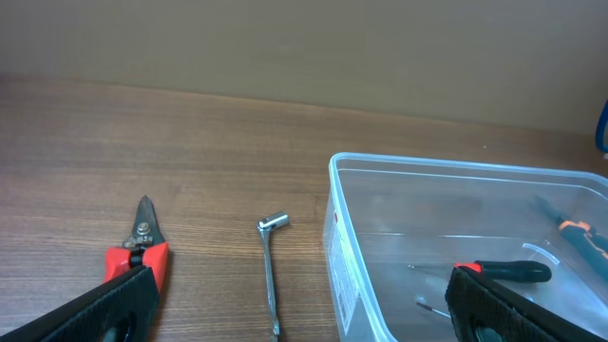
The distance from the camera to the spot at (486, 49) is 0.580 m.
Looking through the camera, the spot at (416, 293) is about 0.292 m away.
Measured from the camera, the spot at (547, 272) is 0.312 m away.
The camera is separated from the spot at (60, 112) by 0.458 m.
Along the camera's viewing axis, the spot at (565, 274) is 0.344 m out.
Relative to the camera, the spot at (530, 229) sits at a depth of 0.371 m.
